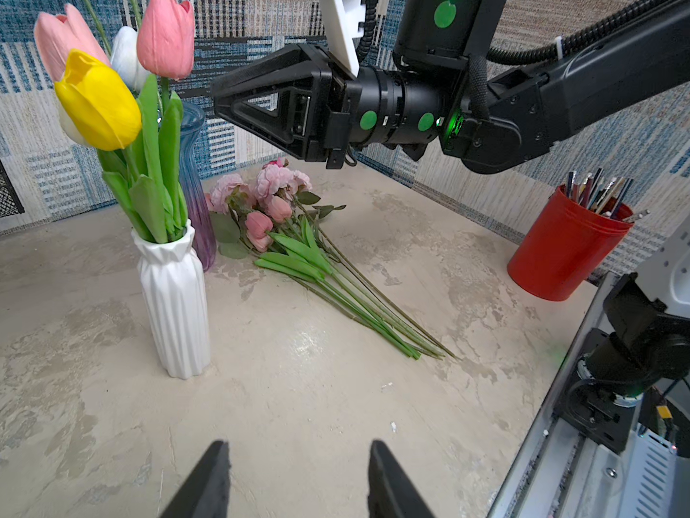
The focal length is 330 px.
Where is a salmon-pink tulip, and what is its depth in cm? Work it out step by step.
Location: (166, 31)
Edges: (138, 33), (193, 35)
Size in pixels = √((193 − 138)² + (35 − 33)²) = 55 px
Physical size ≈ 3.4 cm
Distance = focal length × physical size ÷ size in pixels = 330 × 3.4 ÷ 55 = 20.4 cm
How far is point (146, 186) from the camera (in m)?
0.21
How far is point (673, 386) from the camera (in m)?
0.45
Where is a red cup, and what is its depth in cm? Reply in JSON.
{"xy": [570, 237], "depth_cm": 50.2}
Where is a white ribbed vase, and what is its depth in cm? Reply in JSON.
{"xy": [169, 264], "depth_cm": 28.8}
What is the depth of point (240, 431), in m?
0.35
